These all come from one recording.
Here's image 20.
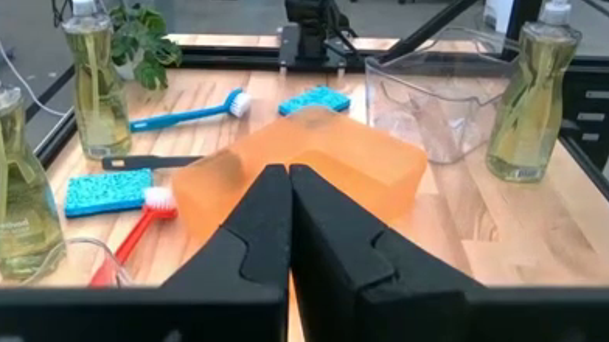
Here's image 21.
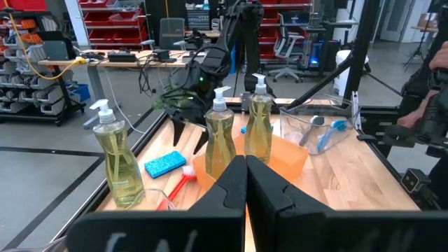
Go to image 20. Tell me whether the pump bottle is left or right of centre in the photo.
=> left
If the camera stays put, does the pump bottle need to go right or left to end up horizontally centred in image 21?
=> right
